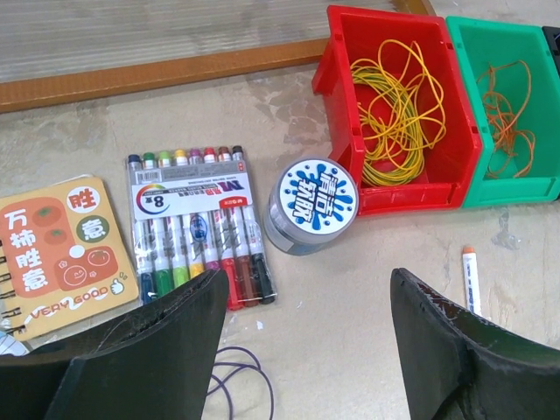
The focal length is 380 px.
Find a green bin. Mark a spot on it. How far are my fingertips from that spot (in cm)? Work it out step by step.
Where the fingertips would meet: pixel (307, 277), depth ≈ 14.8 cm
Green bin: pixel (490, 43), depth ≈ 39.3 cm
Forward = object depth − fingertip depth = 39.3 − 14.8 = 24.5 cm
Right of the fingertips ≈ 17.9 cm
Down from the fingertips ≈ -20.4 cm
Straight-line distance = √(forward² + right² + down²) = √(24.5² + 17.9² + (-20.4)²) = 36.6 cm
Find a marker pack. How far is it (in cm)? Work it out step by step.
Pixel: (197, 235)
Edge pixels: (132, 238), (257, 223)
Size in pixels = √((257 − 132)² + (238 − 223)²) = 126 px
Actual size ≈ 9.6 cm
Distance from the camera = focal length × actual size ÷ size in pixels = 380 × 9.6 ÷ 126 = 29.0 cm
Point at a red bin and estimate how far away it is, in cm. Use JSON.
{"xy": [361, 26], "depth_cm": 33.9}
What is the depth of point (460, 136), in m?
0.337
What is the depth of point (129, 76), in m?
0.312
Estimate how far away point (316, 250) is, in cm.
32.8
